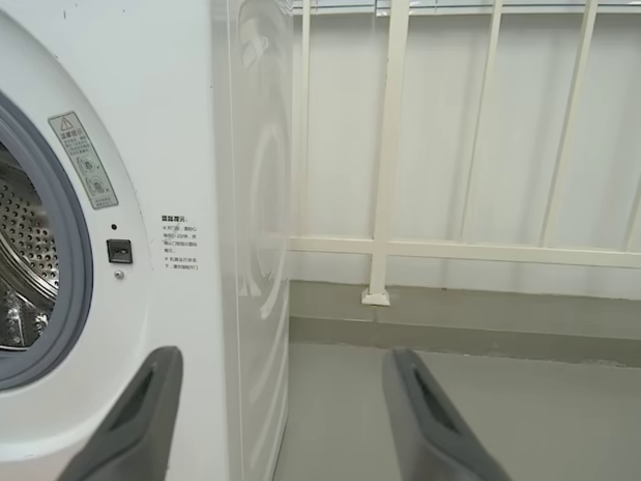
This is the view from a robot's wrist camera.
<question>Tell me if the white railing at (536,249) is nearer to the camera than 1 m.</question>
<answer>no</answer>
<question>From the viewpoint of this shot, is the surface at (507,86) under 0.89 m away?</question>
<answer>no</answer>
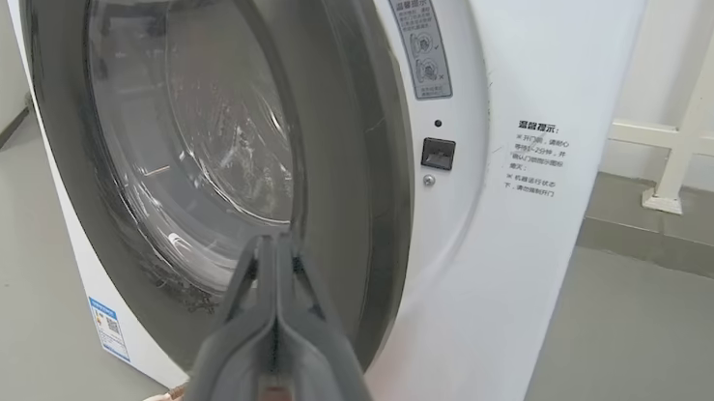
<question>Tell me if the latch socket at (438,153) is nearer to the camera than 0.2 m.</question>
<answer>no</answer>
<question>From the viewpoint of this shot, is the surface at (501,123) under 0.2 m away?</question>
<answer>no</answer>
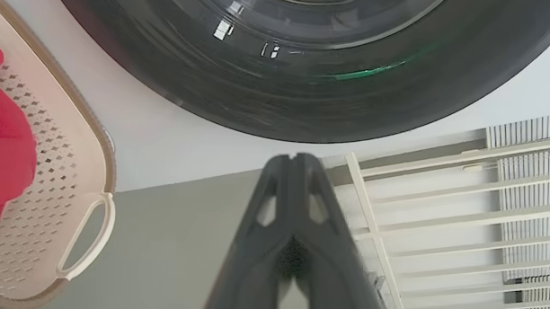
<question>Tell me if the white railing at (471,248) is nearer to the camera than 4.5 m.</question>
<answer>yes</answer>
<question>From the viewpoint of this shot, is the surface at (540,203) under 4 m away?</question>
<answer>yes</answer>
